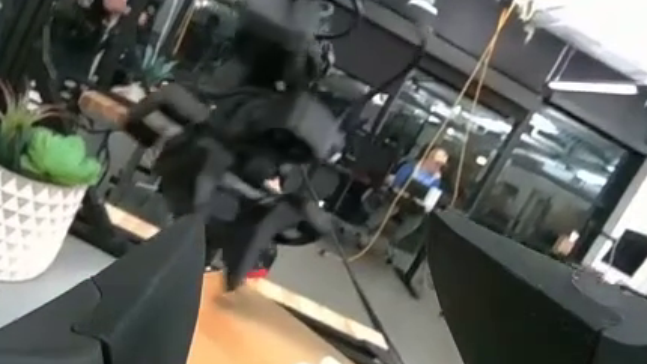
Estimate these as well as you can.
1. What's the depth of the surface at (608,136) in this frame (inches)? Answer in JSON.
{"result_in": 190.7}
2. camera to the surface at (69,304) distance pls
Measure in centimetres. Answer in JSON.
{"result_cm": 6.4}
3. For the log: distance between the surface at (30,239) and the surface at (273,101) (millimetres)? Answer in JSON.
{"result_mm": 341}
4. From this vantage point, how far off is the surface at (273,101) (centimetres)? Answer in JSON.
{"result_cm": 37.7}
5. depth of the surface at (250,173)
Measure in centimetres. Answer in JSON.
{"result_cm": 37.5}
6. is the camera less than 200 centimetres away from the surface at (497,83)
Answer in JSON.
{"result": false}
